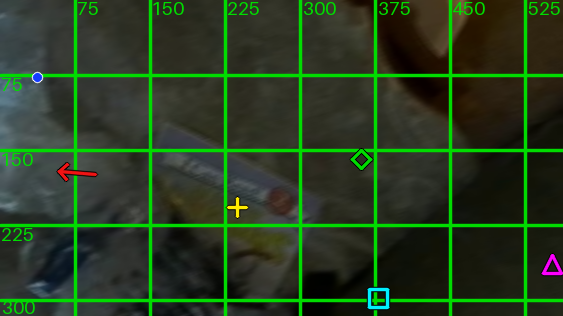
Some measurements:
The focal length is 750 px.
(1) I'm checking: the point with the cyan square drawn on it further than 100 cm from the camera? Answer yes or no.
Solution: no
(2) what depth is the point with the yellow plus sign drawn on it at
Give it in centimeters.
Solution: around 69.4 cm
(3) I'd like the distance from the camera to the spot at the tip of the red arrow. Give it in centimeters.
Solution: around 68.9 cm
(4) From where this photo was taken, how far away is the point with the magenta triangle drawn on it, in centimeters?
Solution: around 52.5 cm
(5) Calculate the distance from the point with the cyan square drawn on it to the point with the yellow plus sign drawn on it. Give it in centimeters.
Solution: around 16.0 cm
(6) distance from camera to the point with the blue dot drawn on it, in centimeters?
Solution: around 69.2 cm
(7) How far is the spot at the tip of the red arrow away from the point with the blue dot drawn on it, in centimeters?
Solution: around 8.3 cm
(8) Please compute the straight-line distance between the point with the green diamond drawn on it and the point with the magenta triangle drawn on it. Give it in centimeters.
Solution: around 20.5 cm
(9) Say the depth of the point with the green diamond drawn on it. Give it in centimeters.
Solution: around 66.6 cm
